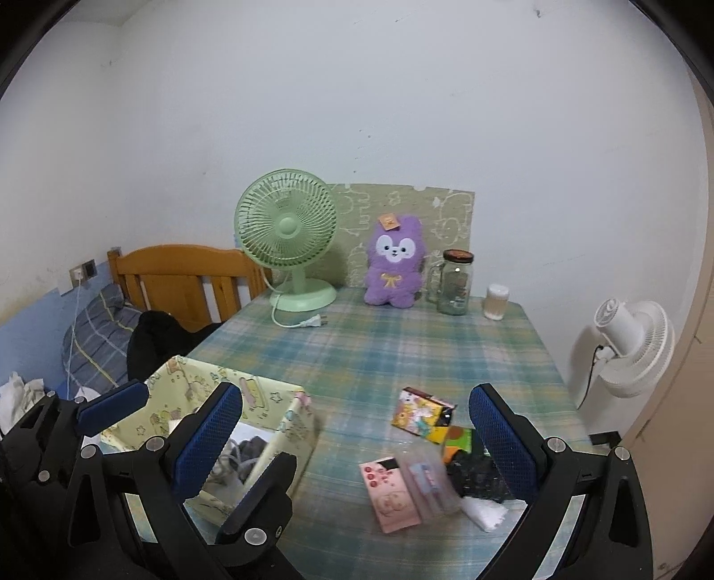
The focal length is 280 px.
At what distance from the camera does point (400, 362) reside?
0.466 metres

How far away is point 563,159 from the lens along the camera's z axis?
47.9cm

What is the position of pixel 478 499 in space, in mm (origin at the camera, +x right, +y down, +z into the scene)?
(126, 197, 210)

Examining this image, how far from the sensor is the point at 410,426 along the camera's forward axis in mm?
315

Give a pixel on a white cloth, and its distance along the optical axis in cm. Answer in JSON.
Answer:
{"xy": [484, 511], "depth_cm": 19.6}

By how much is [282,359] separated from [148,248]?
0.856 m

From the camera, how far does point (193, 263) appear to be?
826 millimetres

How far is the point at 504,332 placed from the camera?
536mm

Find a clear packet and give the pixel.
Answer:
(429, 482)

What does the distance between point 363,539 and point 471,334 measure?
0.443m

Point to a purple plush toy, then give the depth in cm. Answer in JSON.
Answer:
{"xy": [395, 268], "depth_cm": 61.8}

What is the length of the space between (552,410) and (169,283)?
120.3 centimetres

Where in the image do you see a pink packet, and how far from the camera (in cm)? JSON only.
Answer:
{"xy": [391, 495], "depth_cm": 23.7}

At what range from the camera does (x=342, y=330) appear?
1.835ft

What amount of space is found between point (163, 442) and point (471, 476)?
0.856 feet

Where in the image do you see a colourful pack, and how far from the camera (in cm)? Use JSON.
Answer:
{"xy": [422, 413], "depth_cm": 31.3}

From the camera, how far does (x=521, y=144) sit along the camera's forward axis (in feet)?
1.641

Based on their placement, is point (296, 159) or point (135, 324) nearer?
point (296, 159)

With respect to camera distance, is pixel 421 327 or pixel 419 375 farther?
pixel 421 327

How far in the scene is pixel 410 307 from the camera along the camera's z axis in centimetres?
65.1

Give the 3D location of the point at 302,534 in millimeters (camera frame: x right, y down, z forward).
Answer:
(-52, 227, 201)
